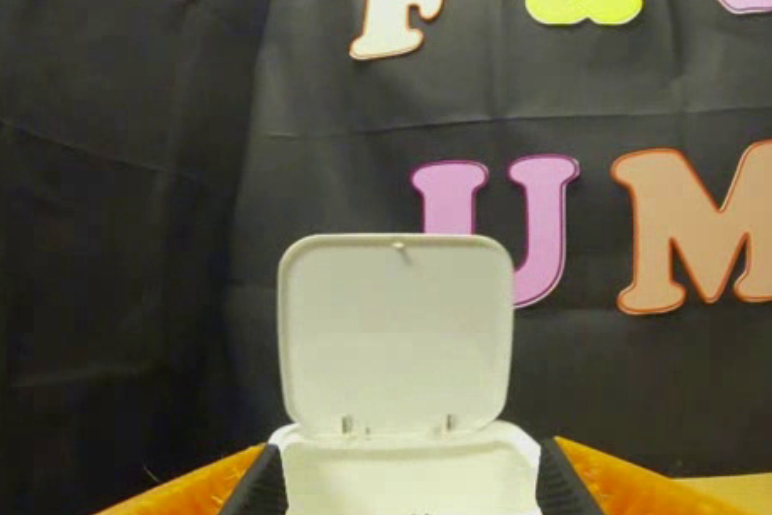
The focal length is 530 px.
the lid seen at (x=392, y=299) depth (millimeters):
433
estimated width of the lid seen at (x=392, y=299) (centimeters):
19.7
